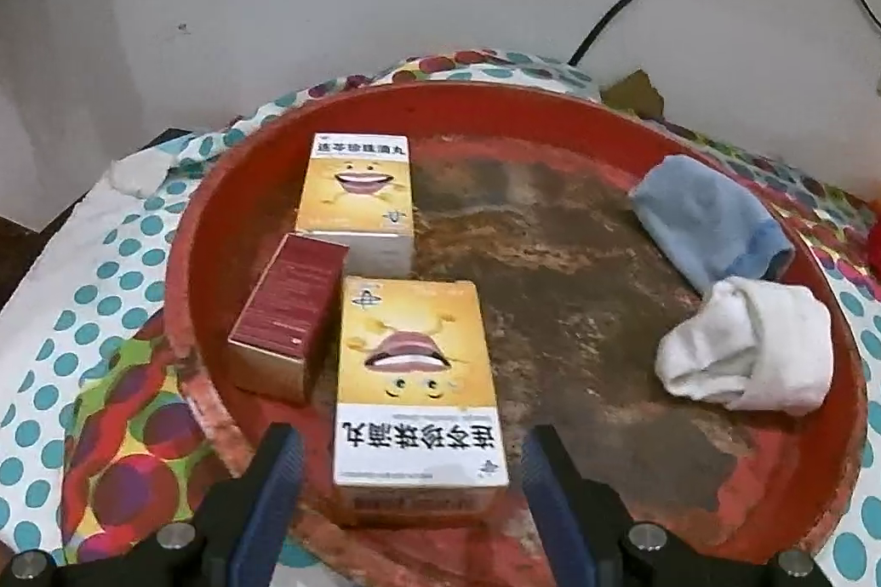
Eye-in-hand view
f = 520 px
To reach the blue sock, the dark red box at x=287, y=327 would have to move horizontally in the image, toward the right.
Left/right direction to push the yellow medicine box at x=414, y=378 to the blue sock: right.
Horizontal move in the image needed to bring the yellow medicine box at x=414, y=378 to the round red tray at x=836, y=472: right.
the depth move for the yellow medicine box at x=414, y=378 to reach the blue sock, relative to the camera, is farther
In terms of distance from the viewer, the round red tray at x=836, y=472 is, compared with the blue sock, closer.
In image terms, the vertical direction the blue sock must move to reach the yellow medicine box at x=414, y=378 is down.
In image terms, the vertical direction the dark red box at x=287, y=327 must move to reach the round red tray at x=836, y=472 is down.
